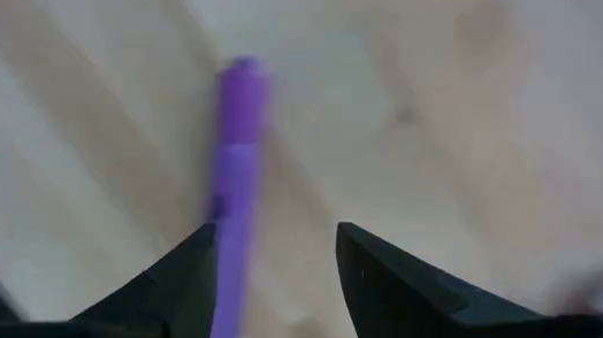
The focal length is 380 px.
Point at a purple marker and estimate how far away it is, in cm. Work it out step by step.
Position in the image: (231, 205)
Edges: (210, 216), (250, 218)
Size in pixels = √((250 − 210)² + (218 − 216)²) = 40 px
Physical size ≈ 1.5 cm
Depth = focal length × physical size ÷ size in pixels = 380 × 1.5 ÷ 40 = 14.2 cm
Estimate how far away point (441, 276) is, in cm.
7.3
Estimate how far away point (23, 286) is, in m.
0.172
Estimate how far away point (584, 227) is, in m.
0.145
